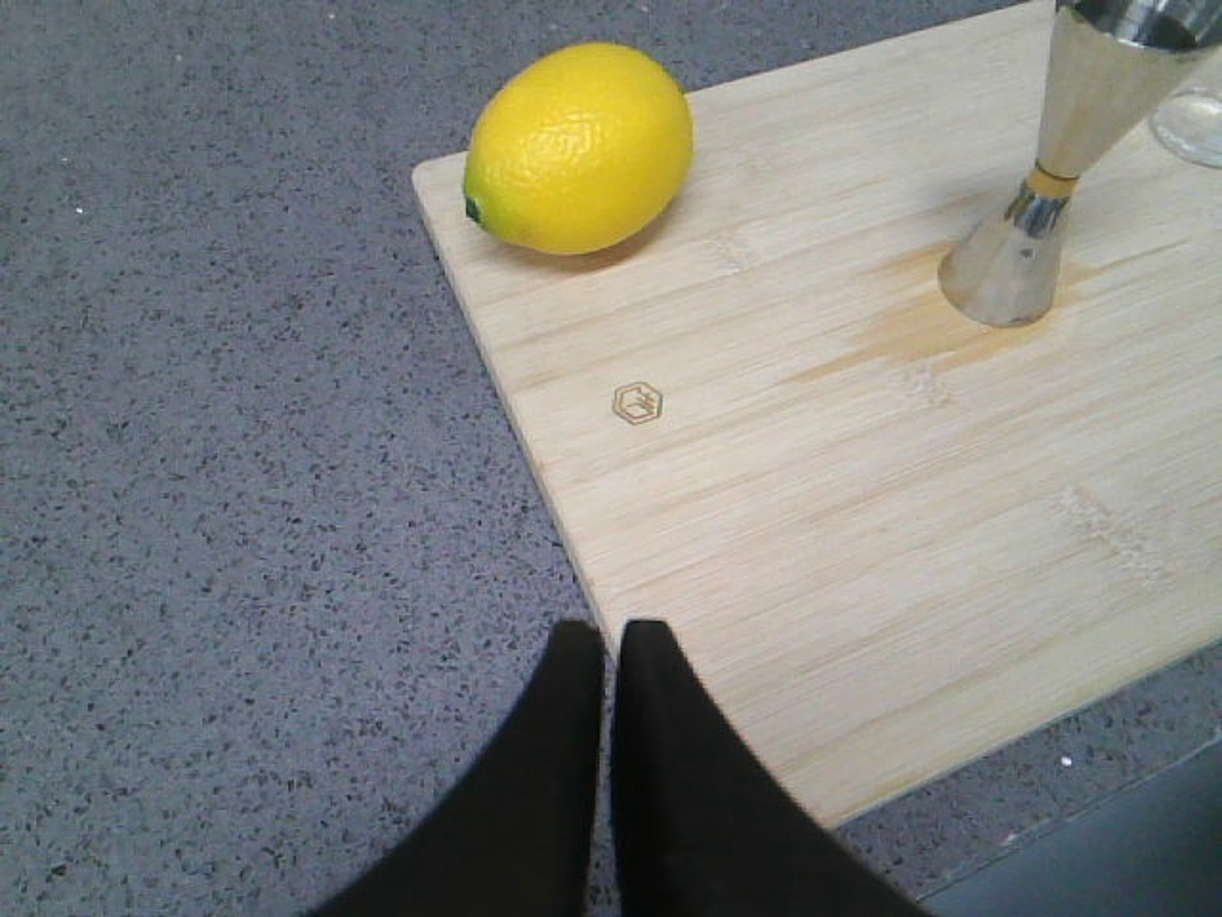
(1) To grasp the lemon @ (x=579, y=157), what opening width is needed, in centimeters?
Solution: 7.5 centimeters
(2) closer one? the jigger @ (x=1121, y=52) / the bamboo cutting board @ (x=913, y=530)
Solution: the jigger
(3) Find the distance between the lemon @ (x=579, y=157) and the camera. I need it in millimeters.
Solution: 300 millimeters
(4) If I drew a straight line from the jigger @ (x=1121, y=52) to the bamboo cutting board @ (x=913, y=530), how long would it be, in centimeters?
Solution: 14.2 centimeters
